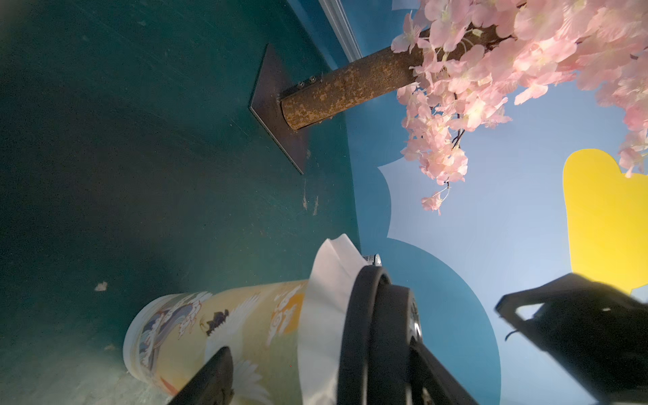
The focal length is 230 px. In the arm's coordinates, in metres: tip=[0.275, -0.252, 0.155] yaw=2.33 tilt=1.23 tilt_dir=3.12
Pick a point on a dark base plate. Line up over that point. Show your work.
Dark base plate: at (273, 82)
Going straight down, the gripper lands at: (179, 321)
Gap right in the image ~ 0.125 m
Gap up in the image ~ 0.291 m
Image right, in the arm's axes = (cos(yaw), sin(yaw)) = (cos(2.33), sin(2.33)) = (-0.688, 0.725)
Image up, in the arm's axes = (-sin(yaw), cos(yaw)) = (-0.725, -0.688)
Move = gap right * image right + gap up * image up = 0.125 * (-0.688, 0.725) + 0.291 * (-0.725, -0.688) = (-0.297, -0.110) m
New position = tip + move = (0.275, -0.252) + (-0.297, -0.110) = (-0.022, -0.362) m
Length of the move = sqrt((-0.297)**2 + (-0.110)**2) = 0.317 m
Already lined up (within 0.02 m)? 0.317 >= 0.02, so no
